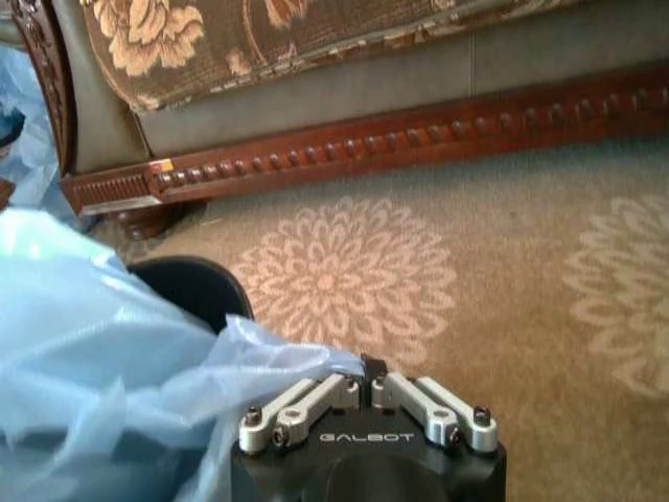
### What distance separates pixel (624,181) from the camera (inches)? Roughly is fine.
The depth is 24 inches.

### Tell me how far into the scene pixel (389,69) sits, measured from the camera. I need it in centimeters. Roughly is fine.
About 59 centimeters from the camera.

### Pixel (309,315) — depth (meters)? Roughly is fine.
About 0.58 meters from the camera.

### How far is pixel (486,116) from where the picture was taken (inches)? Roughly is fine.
About 23 inches.

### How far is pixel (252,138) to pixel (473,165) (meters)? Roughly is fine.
My estimate is 0.48 meters.

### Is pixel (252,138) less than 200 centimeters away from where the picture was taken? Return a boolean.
True

